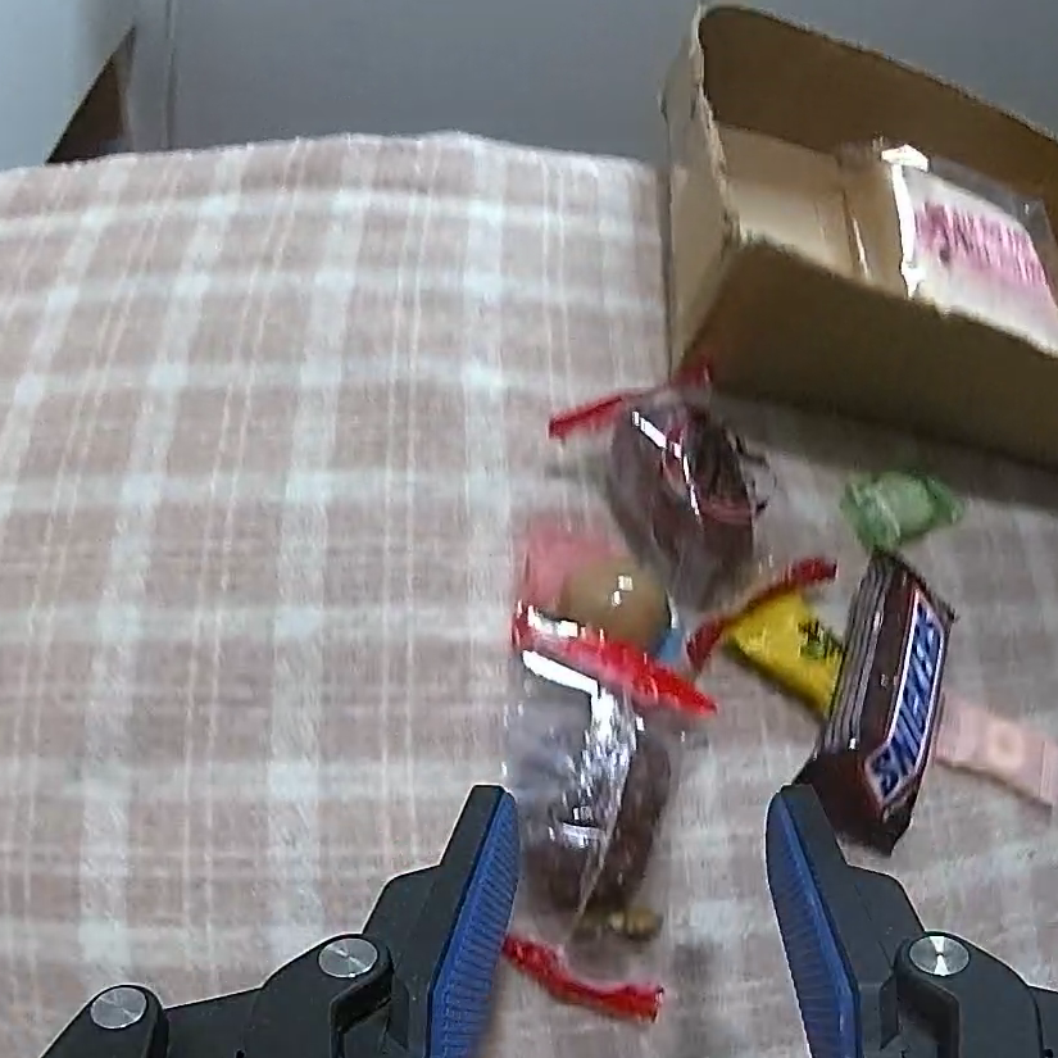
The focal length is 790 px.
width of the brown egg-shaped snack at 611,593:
27 mm.
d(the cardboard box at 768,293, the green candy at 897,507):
85 mm.
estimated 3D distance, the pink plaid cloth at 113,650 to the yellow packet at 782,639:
175 mm.
